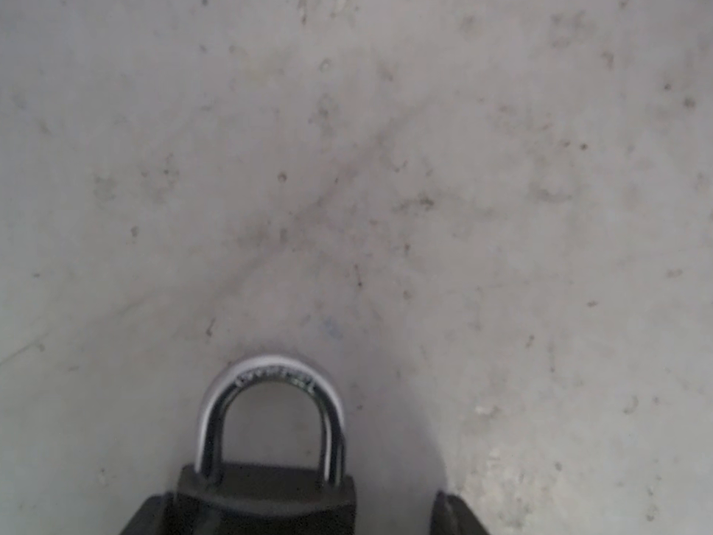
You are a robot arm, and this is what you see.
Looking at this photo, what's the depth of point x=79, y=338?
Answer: 8.9 cm
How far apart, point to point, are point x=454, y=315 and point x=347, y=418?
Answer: 2.7 cm
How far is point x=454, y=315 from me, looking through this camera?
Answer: 9.4 cm
